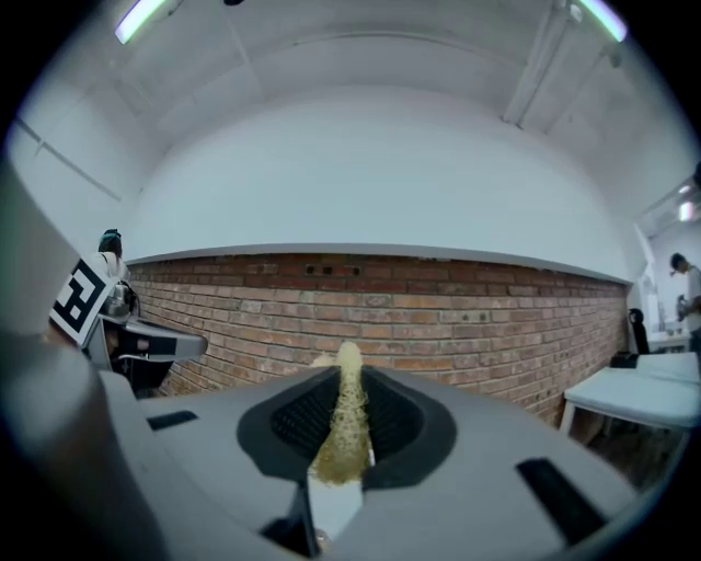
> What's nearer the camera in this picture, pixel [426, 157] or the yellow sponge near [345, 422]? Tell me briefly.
the yellow sponge near [345, 422]
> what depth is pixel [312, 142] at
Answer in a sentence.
The depth is 698 millimeters.
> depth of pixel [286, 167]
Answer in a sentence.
The camera is 664 millimeters from pixel [286, 167].
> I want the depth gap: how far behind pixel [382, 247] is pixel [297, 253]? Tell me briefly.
144 millimeters.
